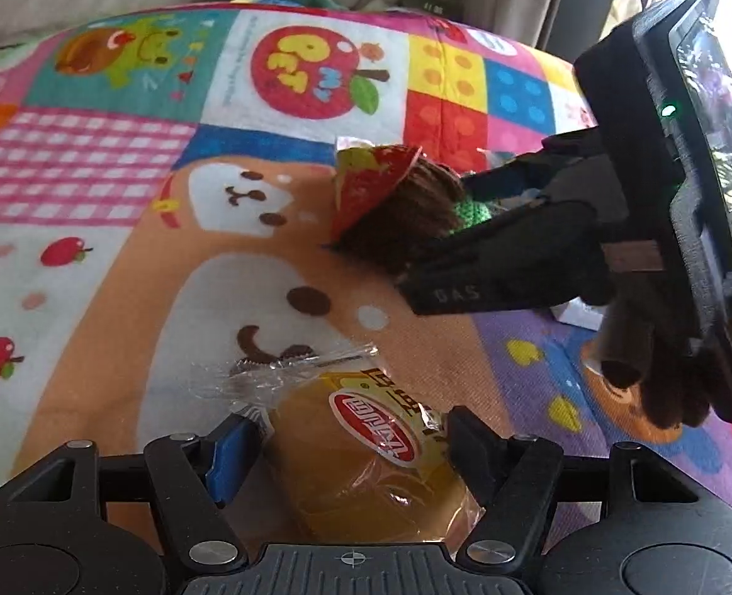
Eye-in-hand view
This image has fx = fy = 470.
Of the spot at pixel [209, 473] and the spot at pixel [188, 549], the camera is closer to the spot at pixel [188, 549].
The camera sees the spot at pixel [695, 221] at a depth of 107 mm.
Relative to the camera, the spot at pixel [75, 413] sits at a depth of 146 mm.
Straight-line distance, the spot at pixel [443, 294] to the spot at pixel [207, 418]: 100 mm.
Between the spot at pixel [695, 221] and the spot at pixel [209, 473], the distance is 140 mm.
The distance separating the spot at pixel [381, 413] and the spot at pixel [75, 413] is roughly 113 mm.
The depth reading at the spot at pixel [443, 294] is 179 mm.
